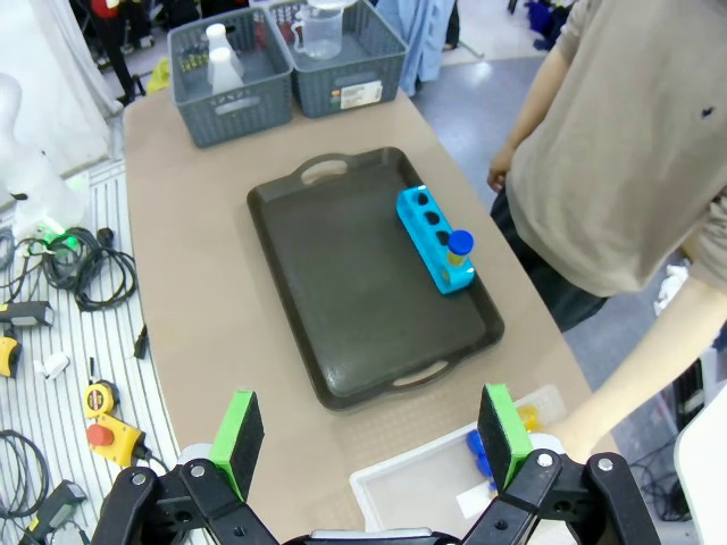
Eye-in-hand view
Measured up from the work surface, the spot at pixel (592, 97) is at 25.3 cm.
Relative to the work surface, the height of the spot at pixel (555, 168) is 11.4 cm.
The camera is 56.9 cm above the work surface.
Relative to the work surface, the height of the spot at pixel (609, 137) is 22.9 cm.
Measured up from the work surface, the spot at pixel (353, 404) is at 2.3 cm.
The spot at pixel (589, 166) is 16.8 cm above the work surface.
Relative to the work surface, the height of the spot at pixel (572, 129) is 19.0 cm.
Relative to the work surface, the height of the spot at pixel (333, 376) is 0.0 cm.
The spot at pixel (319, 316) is 0.0 cm above the work surface.
